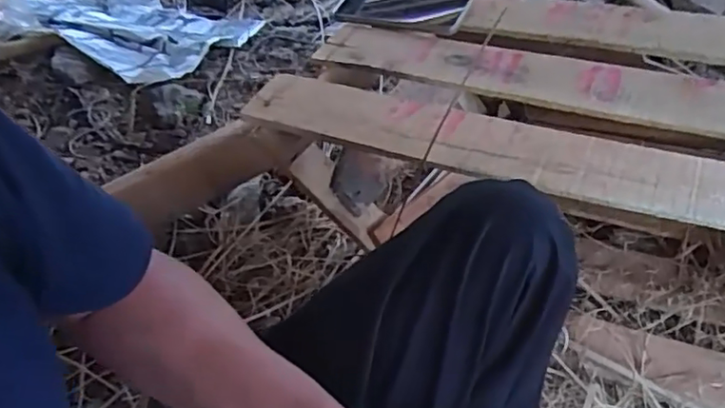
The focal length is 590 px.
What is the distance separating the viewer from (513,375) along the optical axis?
0.38 m

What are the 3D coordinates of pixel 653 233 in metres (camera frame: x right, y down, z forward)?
(0.405, 0.041, 0.767)

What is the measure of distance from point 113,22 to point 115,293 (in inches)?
42.48

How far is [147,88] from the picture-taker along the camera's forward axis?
1110 mm

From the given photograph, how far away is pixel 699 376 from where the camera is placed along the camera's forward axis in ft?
2.09

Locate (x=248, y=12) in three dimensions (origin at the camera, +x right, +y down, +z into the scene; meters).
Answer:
(-0.238, -0.416, 1.339)

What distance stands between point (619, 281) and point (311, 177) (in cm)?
41.8

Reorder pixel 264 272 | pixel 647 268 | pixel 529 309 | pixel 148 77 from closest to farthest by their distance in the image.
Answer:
pixel 529 309
pixel 647 268
pixel 264 272
pixel 148 77

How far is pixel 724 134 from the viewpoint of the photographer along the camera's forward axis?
19.60 inches

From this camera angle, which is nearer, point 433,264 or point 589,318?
point 433,264

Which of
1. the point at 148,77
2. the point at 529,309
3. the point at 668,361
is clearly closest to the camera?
the point at 529,309

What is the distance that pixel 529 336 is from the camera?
1.195 feet

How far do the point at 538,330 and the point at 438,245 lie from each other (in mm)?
85

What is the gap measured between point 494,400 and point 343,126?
0.31 meters

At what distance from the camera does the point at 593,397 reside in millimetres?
631

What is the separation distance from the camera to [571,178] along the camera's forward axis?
1.609 feet

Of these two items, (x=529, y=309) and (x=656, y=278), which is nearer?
(x=529, y=309)

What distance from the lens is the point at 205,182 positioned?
926mm

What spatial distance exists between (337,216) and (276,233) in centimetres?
25.2

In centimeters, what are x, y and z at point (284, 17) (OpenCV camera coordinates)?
(-15.8, -39.9, 130.4)

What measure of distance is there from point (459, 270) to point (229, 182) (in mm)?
635

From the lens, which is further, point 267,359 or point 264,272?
point 264,272

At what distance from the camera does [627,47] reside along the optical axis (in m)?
0.60
